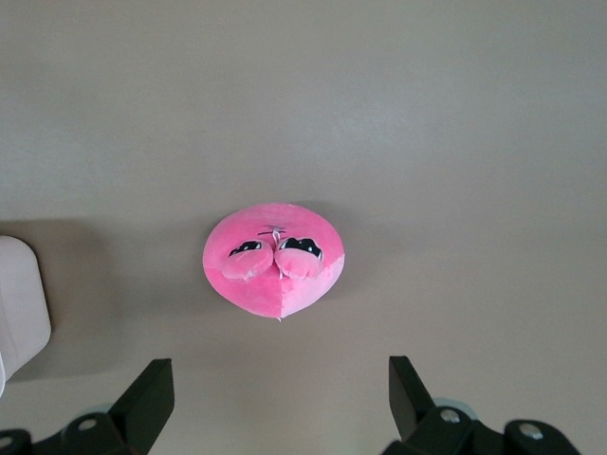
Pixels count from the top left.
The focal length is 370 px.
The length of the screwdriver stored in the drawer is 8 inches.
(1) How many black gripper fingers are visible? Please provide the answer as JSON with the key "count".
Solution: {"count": 2}
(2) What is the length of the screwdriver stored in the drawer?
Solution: The screwdriver stored in the drawer is 8 inches long.
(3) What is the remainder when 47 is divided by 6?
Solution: The remainder is 5.
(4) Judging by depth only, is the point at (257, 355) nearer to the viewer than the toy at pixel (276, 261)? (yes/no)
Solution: no
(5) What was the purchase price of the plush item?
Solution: The photo does not allow me to tell its price.
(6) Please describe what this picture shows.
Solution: A pink plush toy with a face lies on a plain grey surface, with part of a white object at the left edge and two black gripper fingers at the bottom.
